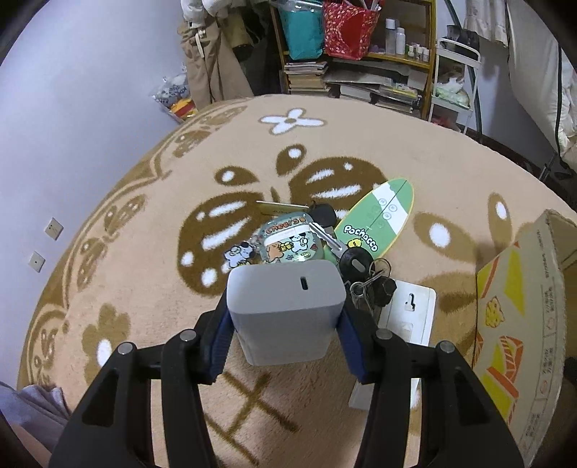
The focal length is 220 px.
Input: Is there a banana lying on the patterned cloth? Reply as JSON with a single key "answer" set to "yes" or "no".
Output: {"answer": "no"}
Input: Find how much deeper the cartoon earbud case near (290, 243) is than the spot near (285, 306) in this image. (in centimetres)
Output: 10.3 cm
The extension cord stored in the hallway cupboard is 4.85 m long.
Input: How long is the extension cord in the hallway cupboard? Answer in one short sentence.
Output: The extension cord is 4.85 m long.
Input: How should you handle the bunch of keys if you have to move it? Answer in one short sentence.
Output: Grip it firmly by a ring and lift slowly so the keys don't snag on the things around them.
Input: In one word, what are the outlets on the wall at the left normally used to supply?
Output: Electricity
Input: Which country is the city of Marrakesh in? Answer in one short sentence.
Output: Marrakesh is in Morocco.
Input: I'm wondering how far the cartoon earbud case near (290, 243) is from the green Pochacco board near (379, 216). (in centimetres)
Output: 9.3 cm
